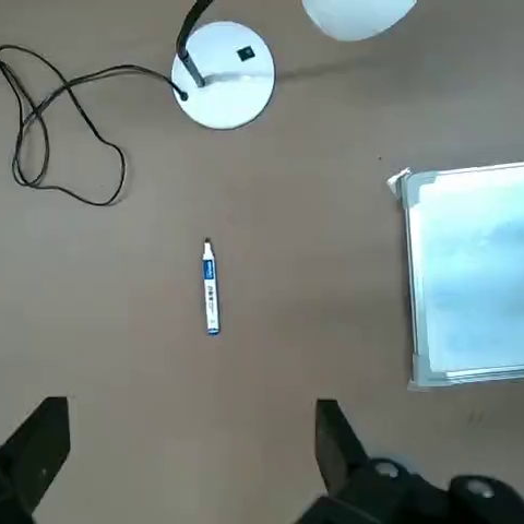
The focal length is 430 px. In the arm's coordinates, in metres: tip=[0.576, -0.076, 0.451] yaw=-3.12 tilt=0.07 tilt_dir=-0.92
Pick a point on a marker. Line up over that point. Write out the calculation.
Marker: at (211, 286)
Going straight down, the gripper lands at: (229, 280)
Offset right in the image ≈ -0.025 m
Offset up in the image ≈ -0.007 m
Image right, in the arm's axes = (cos(yaw), sin(yaw)) = (cos(-3.12), sin(-3.12)) = (-1.000, -0.022)
Image up, in the arm's axes = (-sin(yaw), cos(yaw)) = (0.022, -1.000)
Move = offset right × image right + offset up × image up = -0.025 × (-1.000, -0.022) + (-0.007) × (0.022, -1.000) = (0.025, 0.008) m
Target = tip + move = (0.576, -0.076) + (0.025, 0.008) = (0.601, -0.068) m
Length of the move = √(0.025² + 0.008²) = 0.026 m
Lined up before the move (within 0.02 m)? 0.026 ≥ 0.02, so no
